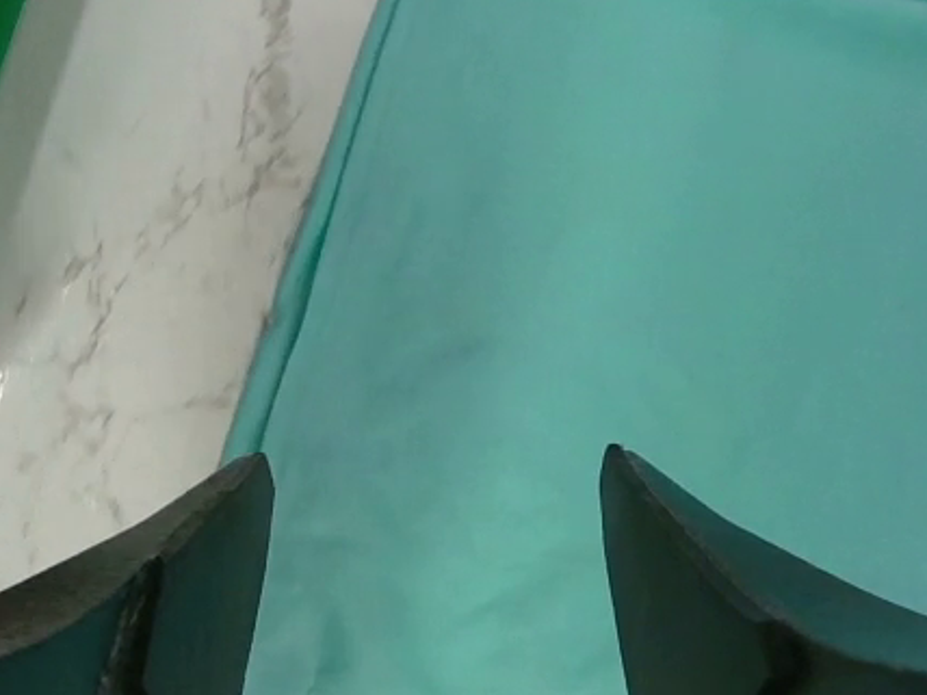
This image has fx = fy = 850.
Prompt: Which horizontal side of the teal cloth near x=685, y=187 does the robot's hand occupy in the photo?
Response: left

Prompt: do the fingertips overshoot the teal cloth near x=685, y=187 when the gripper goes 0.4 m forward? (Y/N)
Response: Y

